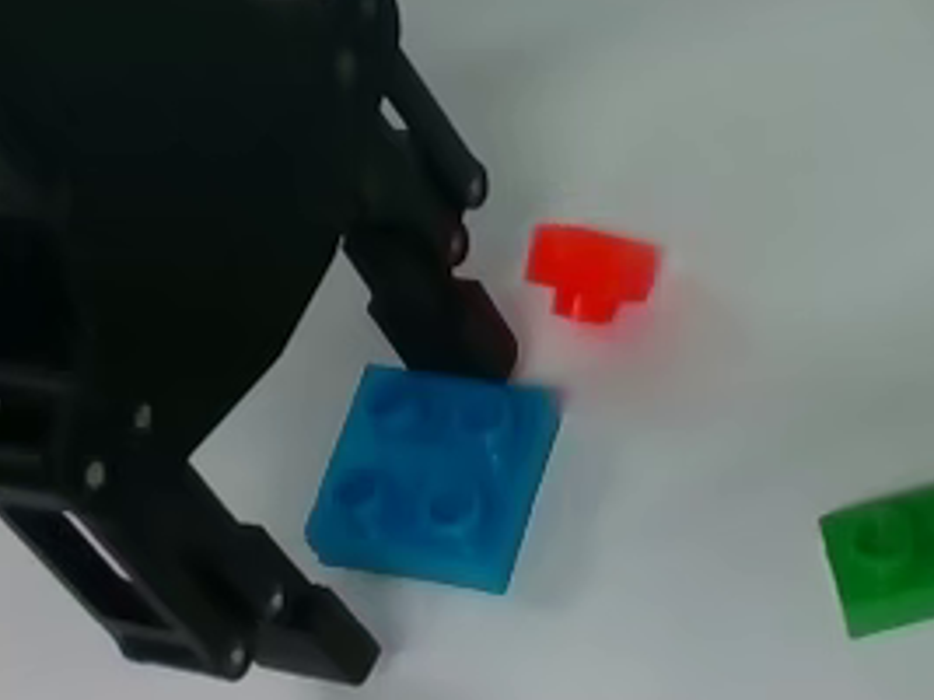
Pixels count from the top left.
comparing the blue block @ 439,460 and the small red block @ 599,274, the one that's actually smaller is the small red block.
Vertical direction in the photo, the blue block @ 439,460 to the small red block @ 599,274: up.
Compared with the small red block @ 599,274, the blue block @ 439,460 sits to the left in the photo.
